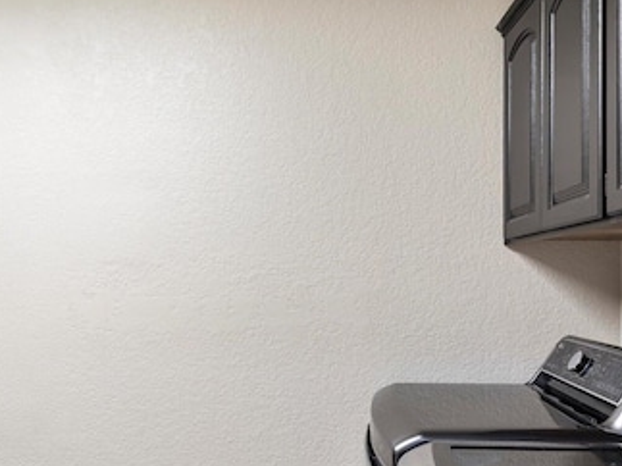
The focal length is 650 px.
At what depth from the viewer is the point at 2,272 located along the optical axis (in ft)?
6.91

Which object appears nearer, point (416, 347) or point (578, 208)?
point (578, 208)

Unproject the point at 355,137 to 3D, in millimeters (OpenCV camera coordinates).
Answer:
(142, -301, 2110)

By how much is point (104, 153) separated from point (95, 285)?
0.43 m

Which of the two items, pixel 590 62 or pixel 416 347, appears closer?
pixel 590 62

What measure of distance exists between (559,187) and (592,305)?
0.67 metres

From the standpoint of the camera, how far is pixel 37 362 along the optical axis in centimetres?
209

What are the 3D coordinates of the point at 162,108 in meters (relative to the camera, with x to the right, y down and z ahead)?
(-0.48, -0.40, 2.13)

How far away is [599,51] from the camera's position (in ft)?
4.39

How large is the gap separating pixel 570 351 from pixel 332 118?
40.0 inches

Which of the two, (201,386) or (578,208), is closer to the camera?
(578,208)

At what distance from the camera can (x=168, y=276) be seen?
2.10 meters

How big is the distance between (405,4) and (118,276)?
1.26 m

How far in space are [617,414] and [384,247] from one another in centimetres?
88

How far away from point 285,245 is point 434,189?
0.51m

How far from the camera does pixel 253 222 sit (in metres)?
2.10

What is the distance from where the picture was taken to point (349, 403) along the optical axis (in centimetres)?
207

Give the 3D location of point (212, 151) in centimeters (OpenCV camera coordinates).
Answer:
(-32, -26, 212)

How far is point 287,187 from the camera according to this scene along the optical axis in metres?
2.11

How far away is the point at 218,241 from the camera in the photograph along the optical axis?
2103mm

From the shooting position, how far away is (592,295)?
6.84 ft
